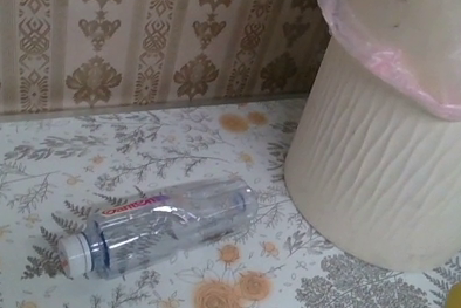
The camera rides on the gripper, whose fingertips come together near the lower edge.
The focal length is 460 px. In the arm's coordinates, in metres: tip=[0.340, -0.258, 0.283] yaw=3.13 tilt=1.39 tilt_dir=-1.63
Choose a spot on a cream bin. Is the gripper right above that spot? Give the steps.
Cream bin: at (426, 163)
Where the gripper would land: below the picture
Error right in the picture ≈ 0.210 m
Error up in the picture ≈ 0.236 m
Picture right, in the arm's axes = (cos(yaw), sin(yaw)) = (cos(3.13), sin(3.13)) = (-1.000, 0.012)
Picture up, in the arm's axes = (-sin(yaw), cos(yaw)) = (-0.012, -1.000)
Move = error right × picture right + error up × picture up = 0.210 × (-1.000, 0.012) + 0.236 × (-0.012, -1.000) = (-0.213, -0.233) m
New position = tip + move = (0.340, -0.258) + (-0.213, -0.233) = (0.127, -0.491) m
Length of the move = √((-0.213)² + (-0.233)²) = 0.316 m
Lined up (within 0.02 m)? 0.316 ≥ 0.02, so no
